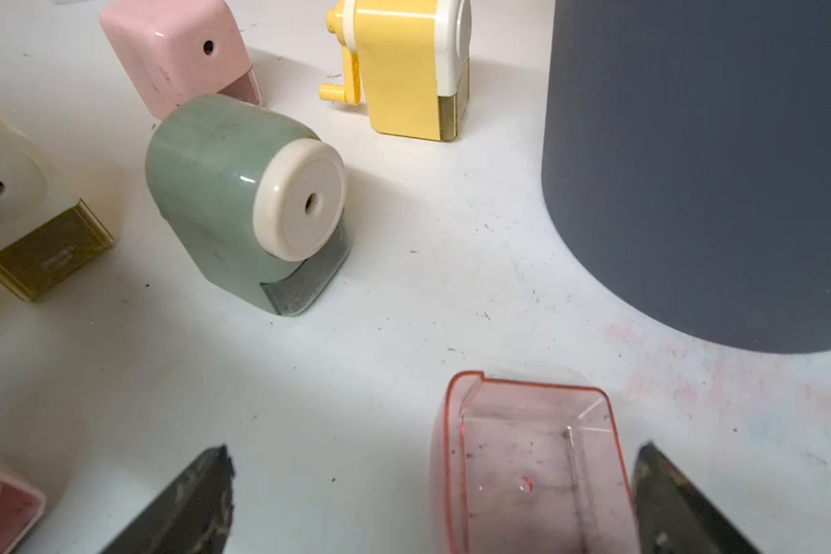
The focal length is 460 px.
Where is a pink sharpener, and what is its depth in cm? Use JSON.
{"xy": [172, 31], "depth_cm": 26.9}
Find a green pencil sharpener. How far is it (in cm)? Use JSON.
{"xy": [245, 175], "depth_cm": 17.7}
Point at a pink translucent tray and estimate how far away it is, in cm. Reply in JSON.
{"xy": [536, 485], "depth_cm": 17.8}
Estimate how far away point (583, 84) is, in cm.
17.3
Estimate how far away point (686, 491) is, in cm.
7.7
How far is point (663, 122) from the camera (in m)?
0.150
